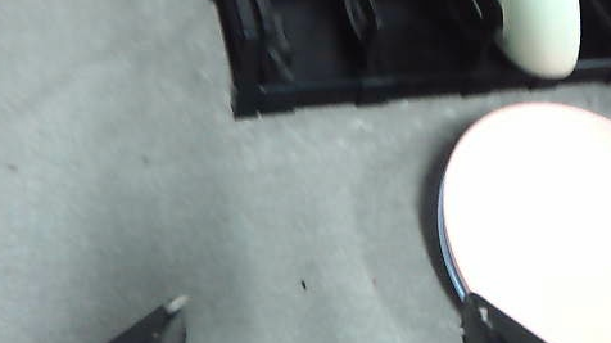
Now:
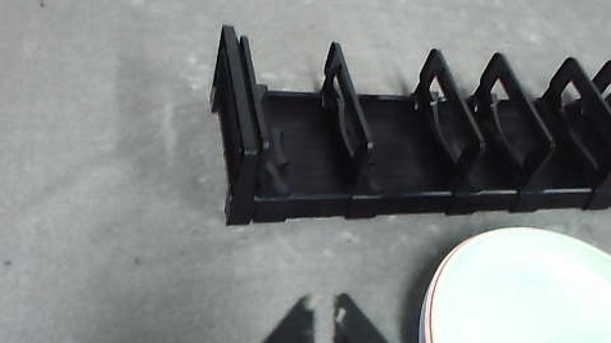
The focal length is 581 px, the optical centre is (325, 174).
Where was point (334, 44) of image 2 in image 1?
out of view
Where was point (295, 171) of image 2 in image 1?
[301, 58]
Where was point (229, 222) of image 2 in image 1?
[236, 116]
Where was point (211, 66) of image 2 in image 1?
out of view
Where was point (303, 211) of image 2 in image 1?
[312, 100]
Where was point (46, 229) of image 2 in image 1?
[48, 132]
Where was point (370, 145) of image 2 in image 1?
[379, 23]
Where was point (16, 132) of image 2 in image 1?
[3, 33]
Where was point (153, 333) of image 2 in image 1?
[168, 229]
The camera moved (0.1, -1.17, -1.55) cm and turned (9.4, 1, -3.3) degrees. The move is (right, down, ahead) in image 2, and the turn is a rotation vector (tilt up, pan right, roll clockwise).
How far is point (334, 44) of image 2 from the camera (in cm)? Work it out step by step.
Same point in image 1: out of view, so can't triangulate
Depth ≈ 42.5 cm
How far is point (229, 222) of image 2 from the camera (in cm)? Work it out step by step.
Same point in image 1: (236, 116)
Lens distortion: small
Without the rotation = (236, 116) rotated by (-9.4, -1, 3.3) degrees = (227, 206)
Shift in y = 206 − 222 = -16 px
Pixels from centre = 206 − 174 = 32 px
Depth = (focal length × move down − pixels from centre × move ahead) ÷ shift = (581 × (-1.17) − 32 × (-1.55)) ÷ (-16) = (-679.77 − (-49.6)) ÷ (-16) = -630.17 ÷ (-16) = 39.4 cm
